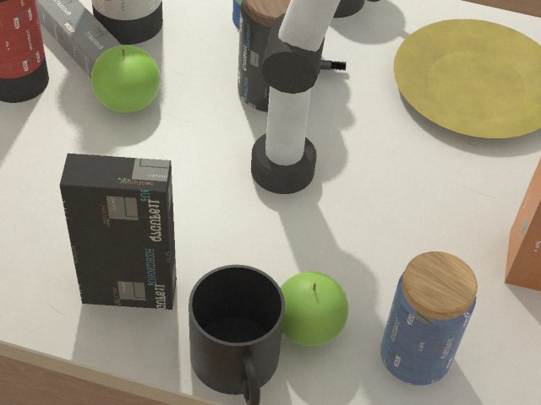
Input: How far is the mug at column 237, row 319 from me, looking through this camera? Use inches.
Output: 37.2 inches
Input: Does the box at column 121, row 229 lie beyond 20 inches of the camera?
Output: yes
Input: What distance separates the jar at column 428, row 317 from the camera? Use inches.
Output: 32.4 inches
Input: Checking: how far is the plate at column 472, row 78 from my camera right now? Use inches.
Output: 46.6 inches
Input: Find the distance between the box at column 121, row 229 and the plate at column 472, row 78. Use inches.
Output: 21.3 inches
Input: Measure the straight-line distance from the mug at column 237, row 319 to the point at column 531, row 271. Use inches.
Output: 12.0 inches
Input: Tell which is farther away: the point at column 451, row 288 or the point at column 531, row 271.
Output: the point at column 531, row 271
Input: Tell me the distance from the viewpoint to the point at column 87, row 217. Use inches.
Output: 33.0 inches
